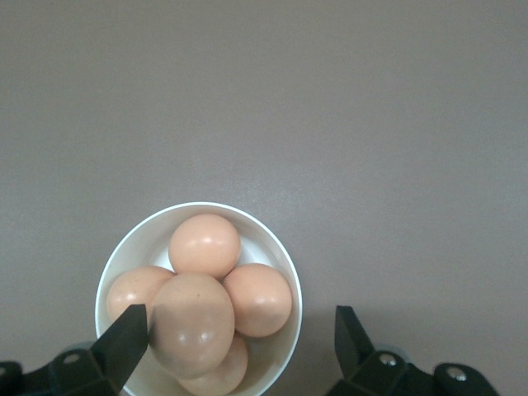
Relative to the gripper, how far over to the left or right is the top egg at (204, 245)? In inches, please. Answer: left 1.0
Range to the orange-brown egg at (259, 292)? In inches, please. Number only. Answer: 7.0
How far would my fingertips travel in a straight line to get to the bowl at (143, 247)? In inches, please. Number only. Answer: 3.2
